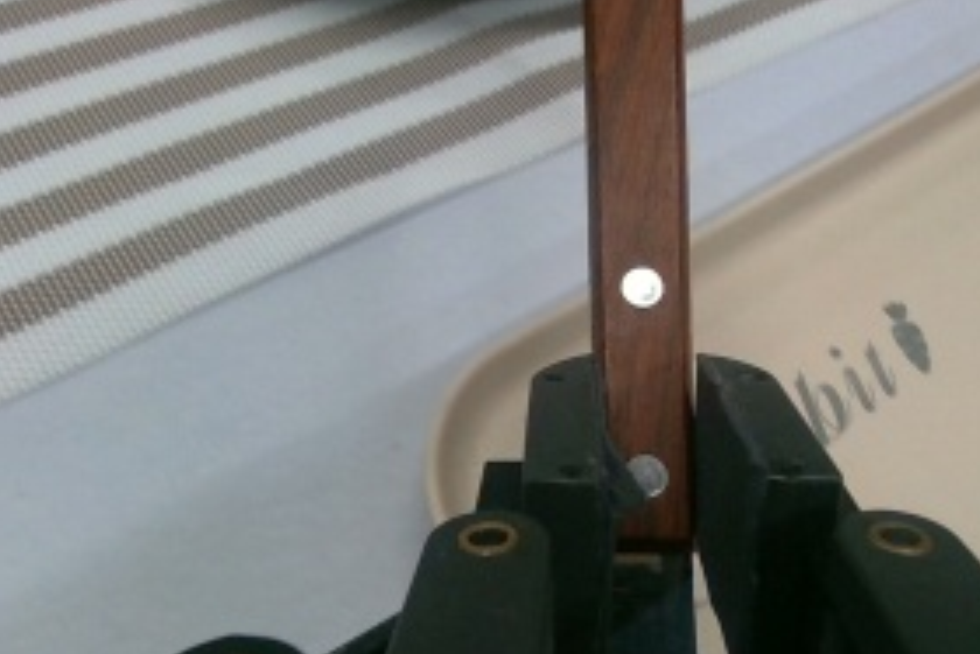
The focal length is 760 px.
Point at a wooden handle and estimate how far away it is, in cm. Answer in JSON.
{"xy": [638, 246], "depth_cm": 10.4}
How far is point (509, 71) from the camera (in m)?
0.215
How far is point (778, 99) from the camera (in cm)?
22.6
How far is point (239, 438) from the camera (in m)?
0.159
